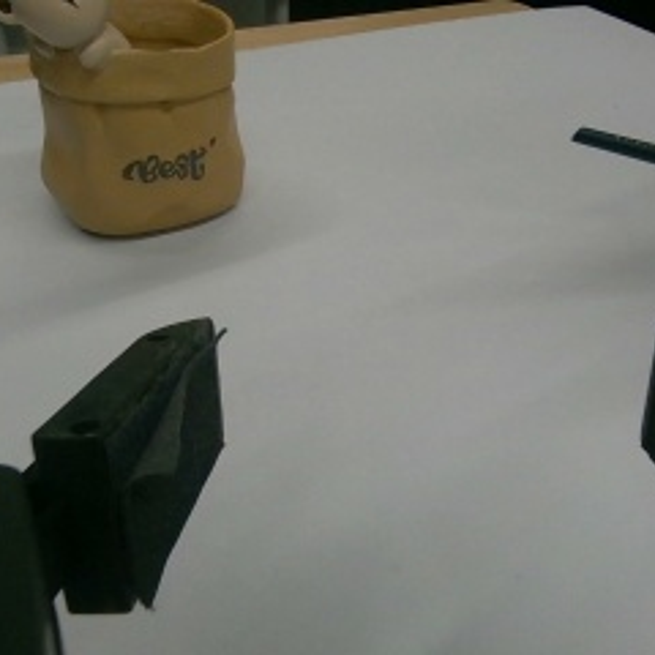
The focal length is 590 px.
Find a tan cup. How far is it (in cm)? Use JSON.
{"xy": [140, 137], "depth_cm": 22.5}
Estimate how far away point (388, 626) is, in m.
0.15
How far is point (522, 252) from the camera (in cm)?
27.9
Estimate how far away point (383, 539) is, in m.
0.17
